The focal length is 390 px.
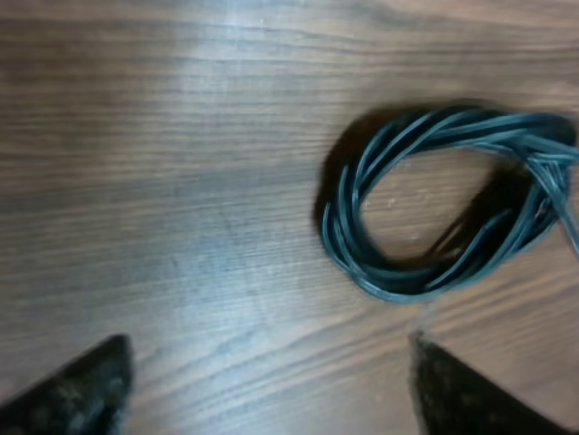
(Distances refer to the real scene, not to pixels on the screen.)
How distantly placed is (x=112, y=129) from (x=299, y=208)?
0.088 m

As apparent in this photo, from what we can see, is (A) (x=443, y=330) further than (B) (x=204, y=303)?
Yes

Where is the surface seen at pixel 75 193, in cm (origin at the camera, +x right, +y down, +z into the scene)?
(-8.6, -0.9, 15.4)

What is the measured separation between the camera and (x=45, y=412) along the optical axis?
0.198ft

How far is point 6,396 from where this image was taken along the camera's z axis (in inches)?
7.22

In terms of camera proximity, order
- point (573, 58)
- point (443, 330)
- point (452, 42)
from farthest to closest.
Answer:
1. point (443, 330)
2. point (573, 58)
3. point (452, 42)

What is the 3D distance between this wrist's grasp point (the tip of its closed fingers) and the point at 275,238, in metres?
0.099

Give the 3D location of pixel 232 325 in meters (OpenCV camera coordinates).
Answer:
(-0.030, 0.057, 0.206)

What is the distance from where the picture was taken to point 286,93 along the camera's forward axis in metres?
0.162

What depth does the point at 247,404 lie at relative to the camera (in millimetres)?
235

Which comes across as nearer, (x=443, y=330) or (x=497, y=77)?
(x=497, y=77)

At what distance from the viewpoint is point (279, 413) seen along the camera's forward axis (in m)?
0.247

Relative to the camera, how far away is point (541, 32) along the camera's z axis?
18.6cm

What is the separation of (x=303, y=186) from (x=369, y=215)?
41 mm

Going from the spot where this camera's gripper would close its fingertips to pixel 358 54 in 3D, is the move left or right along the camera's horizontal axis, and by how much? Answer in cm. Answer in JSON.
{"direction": "right", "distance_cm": 3.3}

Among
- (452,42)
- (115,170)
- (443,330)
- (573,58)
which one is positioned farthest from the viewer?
(443,330)

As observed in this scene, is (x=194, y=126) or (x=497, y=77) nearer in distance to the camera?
(x=194, y=126)

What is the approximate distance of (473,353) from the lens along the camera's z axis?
280 mm

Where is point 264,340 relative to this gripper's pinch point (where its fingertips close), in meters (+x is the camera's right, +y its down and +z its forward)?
(-0.010, 0.034, 0.122)

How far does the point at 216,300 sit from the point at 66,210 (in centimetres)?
8.0

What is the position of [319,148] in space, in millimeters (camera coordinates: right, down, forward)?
(13, -31, 177)

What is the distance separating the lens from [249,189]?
0.176 meters

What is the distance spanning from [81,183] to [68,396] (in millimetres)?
107

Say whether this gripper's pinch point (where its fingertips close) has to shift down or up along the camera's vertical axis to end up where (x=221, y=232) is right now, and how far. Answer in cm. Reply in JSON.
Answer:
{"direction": "up", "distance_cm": 2.7}

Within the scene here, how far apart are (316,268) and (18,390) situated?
0.518 ft

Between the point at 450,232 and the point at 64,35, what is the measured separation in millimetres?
205

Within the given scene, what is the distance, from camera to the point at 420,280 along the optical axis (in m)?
0.210
